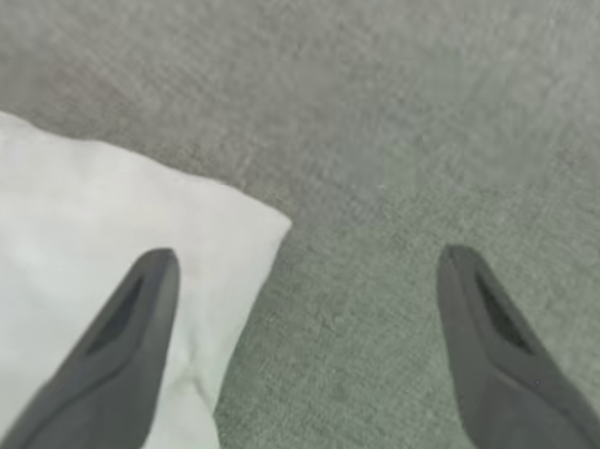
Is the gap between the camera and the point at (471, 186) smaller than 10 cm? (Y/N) N
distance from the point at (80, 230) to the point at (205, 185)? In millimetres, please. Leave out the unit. 29
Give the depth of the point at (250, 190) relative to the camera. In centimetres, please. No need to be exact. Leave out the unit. 16
